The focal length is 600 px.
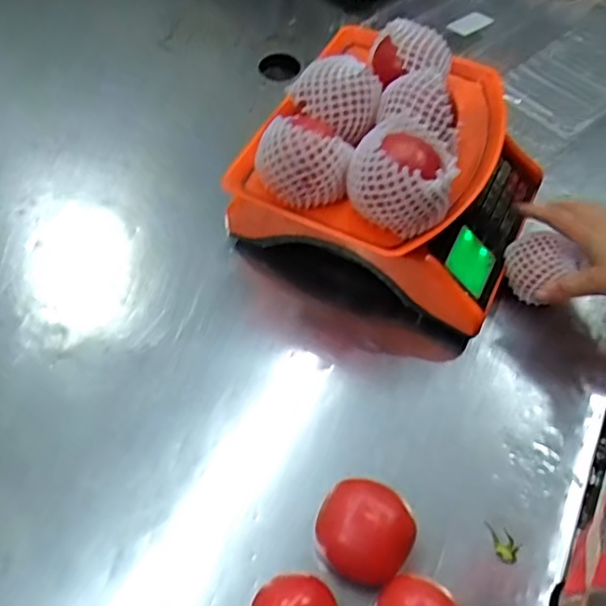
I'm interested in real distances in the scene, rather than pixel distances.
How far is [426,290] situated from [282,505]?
0.801 ft

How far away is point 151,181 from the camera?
0.733m

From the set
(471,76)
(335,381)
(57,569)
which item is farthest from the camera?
(471,76)

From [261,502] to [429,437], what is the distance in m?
0.166

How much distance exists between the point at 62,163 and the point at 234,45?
0.987ft

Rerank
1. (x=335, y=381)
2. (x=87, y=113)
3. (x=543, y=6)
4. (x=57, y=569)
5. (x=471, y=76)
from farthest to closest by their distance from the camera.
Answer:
(x=543, y=6), (x=87, y=113), (x=471, y=76), (x=335, y=381), (x=57, y=569)

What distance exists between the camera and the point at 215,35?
0.874 metres

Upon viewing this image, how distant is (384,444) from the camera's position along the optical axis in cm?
55.4

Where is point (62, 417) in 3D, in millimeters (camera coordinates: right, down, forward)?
(-228, 109, 570)

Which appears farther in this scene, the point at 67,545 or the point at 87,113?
the point at 87,113

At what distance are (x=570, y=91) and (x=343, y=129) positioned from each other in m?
0.452

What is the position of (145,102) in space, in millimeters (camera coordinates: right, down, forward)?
(-214, -272, 814)

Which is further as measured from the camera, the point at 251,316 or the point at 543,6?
the point at 543,6

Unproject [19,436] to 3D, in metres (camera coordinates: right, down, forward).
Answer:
(-0.265, 0.125, 0.561)

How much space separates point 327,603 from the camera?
449 millimetres

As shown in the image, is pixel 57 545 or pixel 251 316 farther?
pixel 251 316

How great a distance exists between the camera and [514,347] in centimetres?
62.5

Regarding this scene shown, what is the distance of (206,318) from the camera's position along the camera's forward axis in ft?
2.051

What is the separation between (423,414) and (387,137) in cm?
25.8

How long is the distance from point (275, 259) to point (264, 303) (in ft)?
0.238

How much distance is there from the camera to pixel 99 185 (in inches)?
28.49

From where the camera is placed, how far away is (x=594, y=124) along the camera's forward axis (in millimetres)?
756

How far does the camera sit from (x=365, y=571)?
466 millimetres
